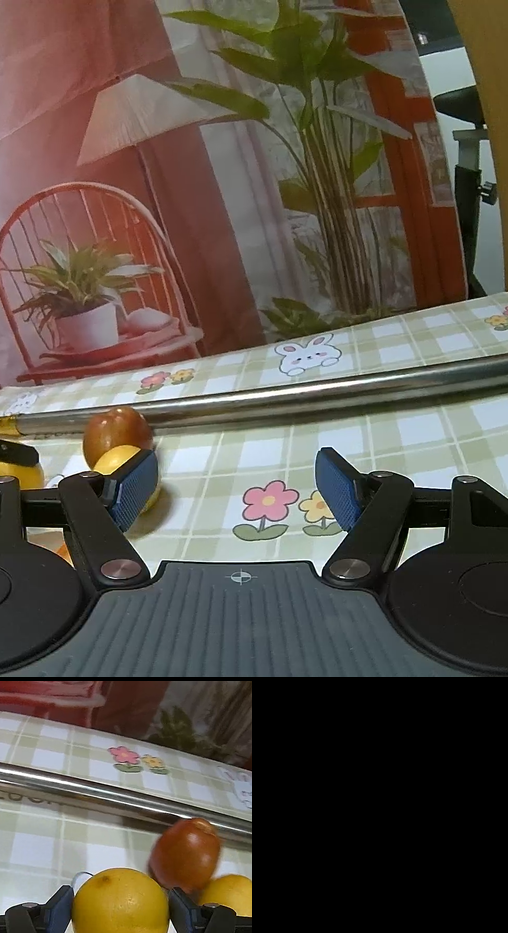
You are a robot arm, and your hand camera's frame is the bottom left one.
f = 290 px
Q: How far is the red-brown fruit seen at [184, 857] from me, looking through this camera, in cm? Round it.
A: 22 cm.
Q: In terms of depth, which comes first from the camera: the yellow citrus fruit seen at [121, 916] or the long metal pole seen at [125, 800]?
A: The yellow citrus fruit.
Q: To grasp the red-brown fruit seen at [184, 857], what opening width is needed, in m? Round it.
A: 0.06 m.
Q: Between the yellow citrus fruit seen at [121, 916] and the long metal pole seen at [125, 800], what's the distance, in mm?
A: 159 mm.
